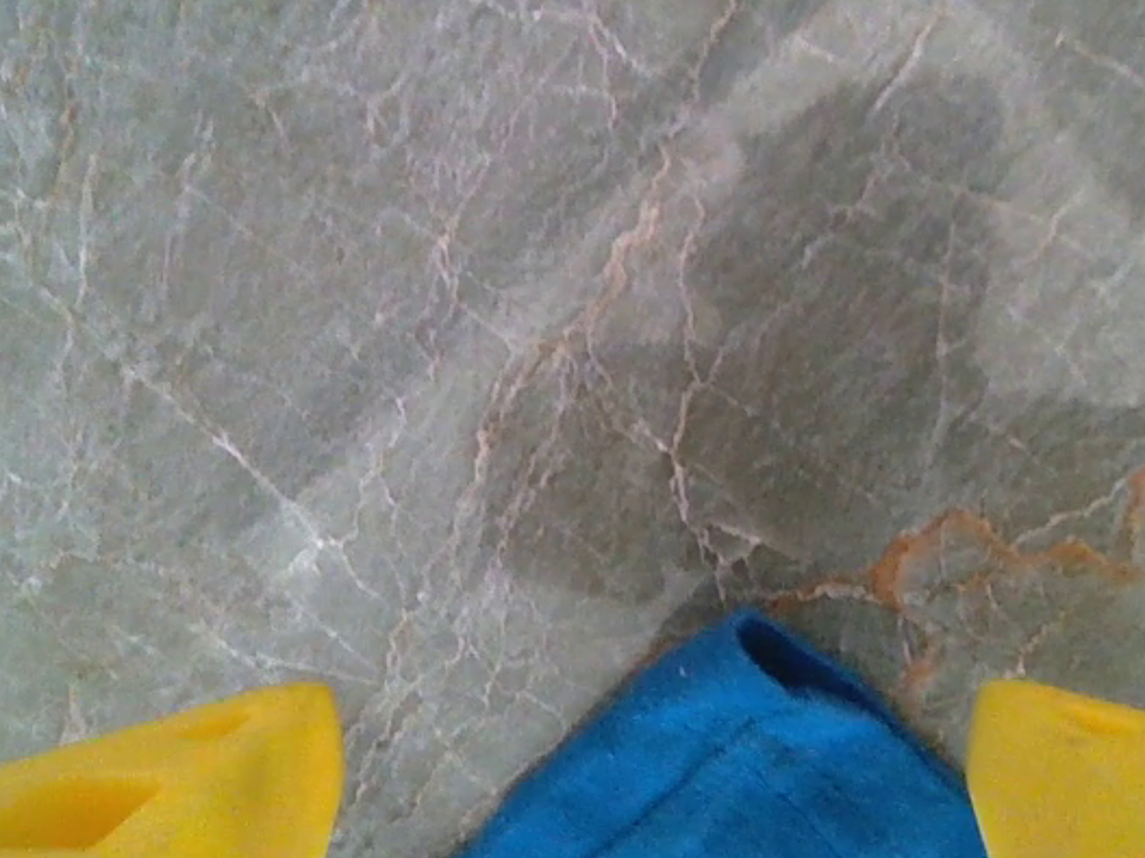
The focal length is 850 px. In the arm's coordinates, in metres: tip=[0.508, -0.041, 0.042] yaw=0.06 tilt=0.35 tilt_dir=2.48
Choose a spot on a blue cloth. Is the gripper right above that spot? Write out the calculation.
Blue cloth: at (750, 789)
Spot straight below the gripper: (687, 648)
Error right in the image ≈ 0.009 m
Error up in the image ≈ -0.020 m
Image right, in the arm's axes = (cos(yaw), sin(yaw)) = (cos(0.06), sin(0.06)) = (0.998, 0.060)
Image up, in the arm's axes = (-sin(yaw), cos(yaw)) = (-0.060, 0.998)
Move = error right · image right + error up · image up = 0.009 · (0.998, 0.060) + (-0.020) · (-0.060, 0.998) = (0.010, -0.019) m
Goal = tip + move = (0.508, -0.041) + (0.010, -0.019) = (0.518, -0.060) m
Distance to move = √(0.010² + (-0.019)²) = 0.021 m
Lined up (within 0.02 m)? 0.021 ≥ 0.02, so no
